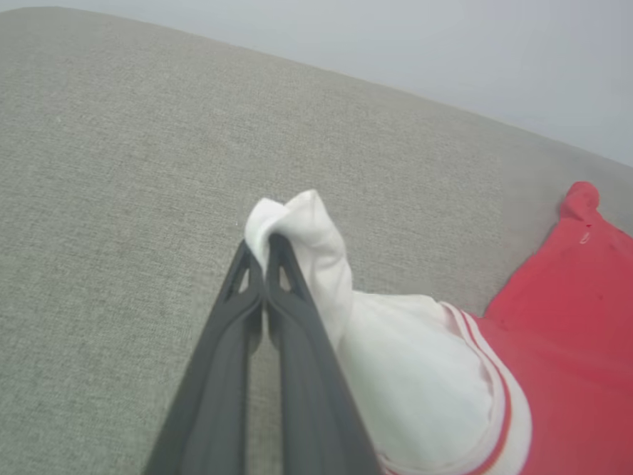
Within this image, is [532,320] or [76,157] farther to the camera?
[532,320]

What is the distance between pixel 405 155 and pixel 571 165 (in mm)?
245

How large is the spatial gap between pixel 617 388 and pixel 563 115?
0.607 metres

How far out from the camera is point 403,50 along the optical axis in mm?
601

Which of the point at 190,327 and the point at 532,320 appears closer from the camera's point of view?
the point at 190,327

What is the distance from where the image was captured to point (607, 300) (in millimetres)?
290

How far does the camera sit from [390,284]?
23.4 cm

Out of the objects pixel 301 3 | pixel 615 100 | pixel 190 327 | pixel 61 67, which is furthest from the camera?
pixel 615 100

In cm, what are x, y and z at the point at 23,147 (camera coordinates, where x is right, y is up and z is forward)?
(-20.2, 6.2, 21.6)

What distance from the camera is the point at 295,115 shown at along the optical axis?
1.092 feet

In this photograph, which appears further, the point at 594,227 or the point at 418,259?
the point at 594,227

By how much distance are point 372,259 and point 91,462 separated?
0.612ft

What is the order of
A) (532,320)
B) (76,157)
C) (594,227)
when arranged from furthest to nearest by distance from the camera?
(594,227)
(532,320)
(76,157)

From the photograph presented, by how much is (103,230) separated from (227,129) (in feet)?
0.447

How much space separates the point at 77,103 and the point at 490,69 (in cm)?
64.1

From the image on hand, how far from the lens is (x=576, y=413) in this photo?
22.4 cm

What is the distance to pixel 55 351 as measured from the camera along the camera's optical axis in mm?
158

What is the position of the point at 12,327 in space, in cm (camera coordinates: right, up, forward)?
(-14.9, -4.5, 15.6)

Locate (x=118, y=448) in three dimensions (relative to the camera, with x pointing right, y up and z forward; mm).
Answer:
(-87, -94, 149)

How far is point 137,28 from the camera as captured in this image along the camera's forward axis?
1.293 ft

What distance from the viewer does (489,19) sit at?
0.561 m

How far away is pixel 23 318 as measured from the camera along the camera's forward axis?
0.525 ft

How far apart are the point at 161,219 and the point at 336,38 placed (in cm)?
52.0
